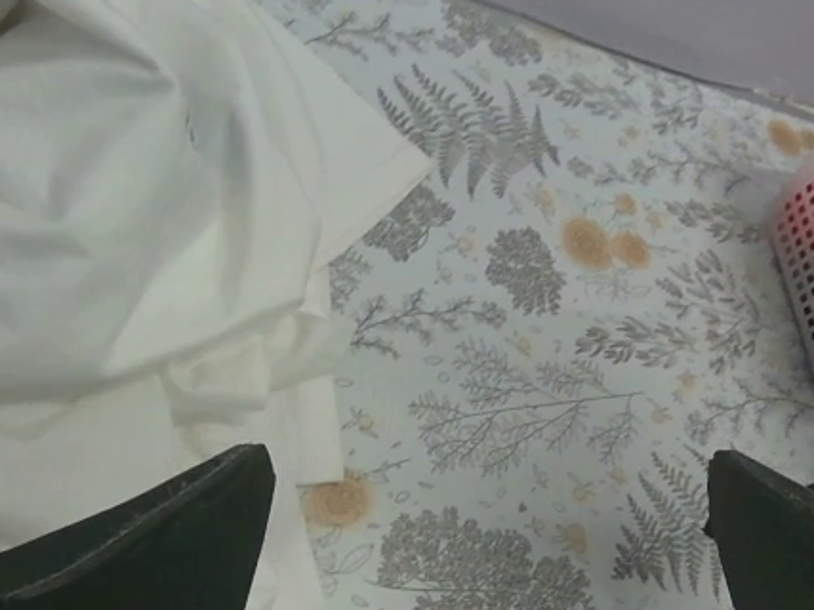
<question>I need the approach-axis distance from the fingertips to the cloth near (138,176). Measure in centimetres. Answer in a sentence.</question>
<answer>To be level with the cloth near (138,176), the gripper must still advance 14.5 centimetres.</answer>
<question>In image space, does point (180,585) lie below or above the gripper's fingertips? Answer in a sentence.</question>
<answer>Point (180,585) appears below the gripper's fingertips in the picture.</answer>
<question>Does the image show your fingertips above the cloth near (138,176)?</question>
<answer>No.</answer>
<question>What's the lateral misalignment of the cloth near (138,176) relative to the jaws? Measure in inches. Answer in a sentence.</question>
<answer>With respect to the gripper tips, the lateral displacement of the cloth near (138,176) is 5.1 inches to the left.</answer>
